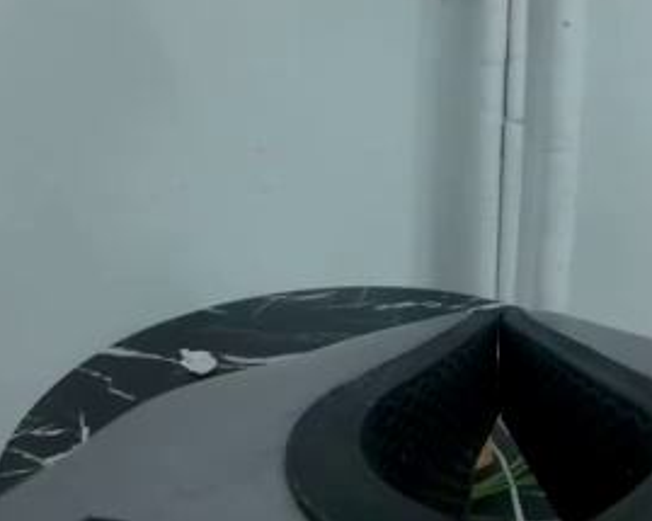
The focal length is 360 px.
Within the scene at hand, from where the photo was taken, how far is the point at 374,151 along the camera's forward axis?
0.92 meters

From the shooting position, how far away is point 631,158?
66.2cm

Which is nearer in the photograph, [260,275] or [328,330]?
[328,330]

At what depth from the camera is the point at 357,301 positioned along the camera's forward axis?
0.75m

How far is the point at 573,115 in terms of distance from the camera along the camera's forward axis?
602mm

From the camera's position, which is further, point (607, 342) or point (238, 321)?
point (238, 321)

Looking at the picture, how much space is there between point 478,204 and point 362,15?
1.814 ft

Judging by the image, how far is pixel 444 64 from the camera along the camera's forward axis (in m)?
0.96

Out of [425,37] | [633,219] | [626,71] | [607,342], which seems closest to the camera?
[607,342]

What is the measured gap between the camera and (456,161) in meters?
1.02

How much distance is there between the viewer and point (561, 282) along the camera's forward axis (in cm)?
74.6

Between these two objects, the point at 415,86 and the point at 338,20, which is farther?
the point at 415,86

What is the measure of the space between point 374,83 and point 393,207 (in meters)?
0.35

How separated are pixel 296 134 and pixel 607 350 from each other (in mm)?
761

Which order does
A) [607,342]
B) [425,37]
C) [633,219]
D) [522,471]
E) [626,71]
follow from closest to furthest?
[607,342] → [522,471] → [626,71] → [633,219] → [425,37]

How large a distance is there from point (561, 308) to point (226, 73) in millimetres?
877

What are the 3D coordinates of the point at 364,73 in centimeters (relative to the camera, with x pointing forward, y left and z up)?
(82.8, -7.1, 44.7)

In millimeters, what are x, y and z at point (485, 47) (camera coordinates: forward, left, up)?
(688, -344, 486)

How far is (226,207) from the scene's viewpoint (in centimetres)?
72.4

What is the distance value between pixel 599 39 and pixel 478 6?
39.1 centimetres

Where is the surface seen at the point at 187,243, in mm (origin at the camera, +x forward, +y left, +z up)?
(695, 242, 22)

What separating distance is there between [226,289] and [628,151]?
3.171 feet

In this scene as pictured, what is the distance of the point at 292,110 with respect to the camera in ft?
2.44
